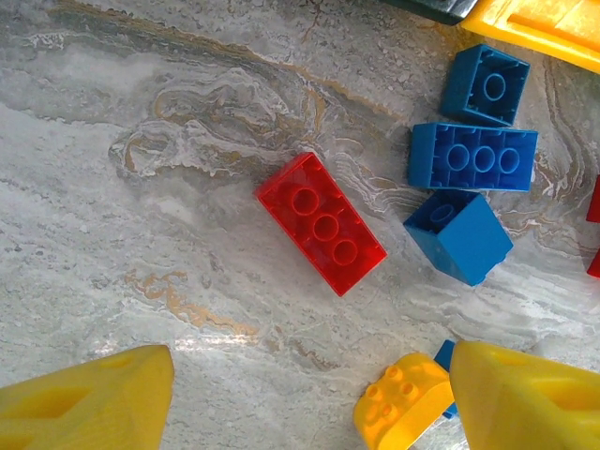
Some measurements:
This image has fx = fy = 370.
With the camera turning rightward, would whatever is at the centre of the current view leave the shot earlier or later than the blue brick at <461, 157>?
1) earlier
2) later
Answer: 1)
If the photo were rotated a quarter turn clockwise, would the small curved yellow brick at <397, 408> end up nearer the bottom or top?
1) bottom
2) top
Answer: 1)
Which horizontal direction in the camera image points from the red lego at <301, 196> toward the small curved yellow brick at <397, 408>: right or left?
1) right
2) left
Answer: 1)
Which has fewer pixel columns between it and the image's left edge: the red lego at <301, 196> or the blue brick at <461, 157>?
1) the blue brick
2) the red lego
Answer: 2)
